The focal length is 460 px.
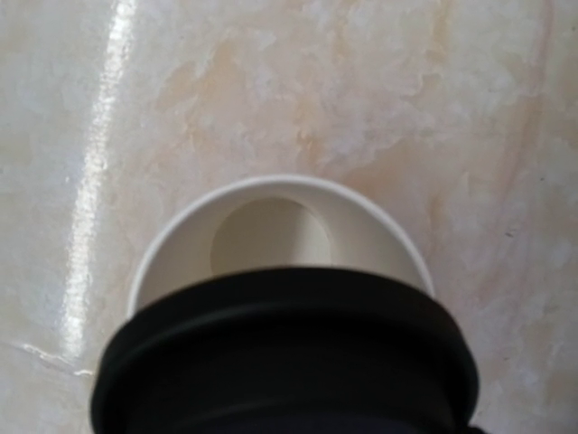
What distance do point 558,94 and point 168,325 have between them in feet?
0.823

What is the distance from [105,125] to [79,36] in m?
0.049

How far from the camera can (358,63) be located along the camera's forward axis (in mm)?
225

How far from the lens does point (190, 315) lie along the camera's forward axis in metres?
0.073

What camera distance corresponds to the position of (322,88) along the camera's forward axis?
226mm

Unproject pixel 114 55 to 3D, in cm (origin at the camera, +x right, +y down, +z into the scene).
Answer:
(-8.6, -8.1, 21.8)

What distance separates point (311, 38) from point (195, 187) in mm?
95

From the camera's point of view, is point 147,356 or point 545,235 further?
point 545,235

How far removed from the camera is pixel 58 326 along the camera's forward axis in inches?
9.13

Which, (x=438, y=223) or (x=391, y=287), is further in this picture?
(x=438, y=223)

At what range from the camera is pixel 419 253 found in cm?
23.8

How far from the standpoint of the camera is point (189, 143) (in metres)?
0.225

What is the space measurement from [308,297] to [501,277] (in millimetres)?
207

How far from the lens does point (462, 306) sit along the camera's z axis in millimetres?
243

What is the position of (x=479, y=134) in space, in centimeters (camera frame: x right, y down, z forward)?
(10.4, -4.4, 23.3)

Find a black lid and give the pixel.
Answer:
(289, 362)

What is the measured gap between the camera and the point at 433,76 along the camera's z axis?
0.747 ft

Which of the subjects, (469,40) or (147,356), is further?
(469,40)
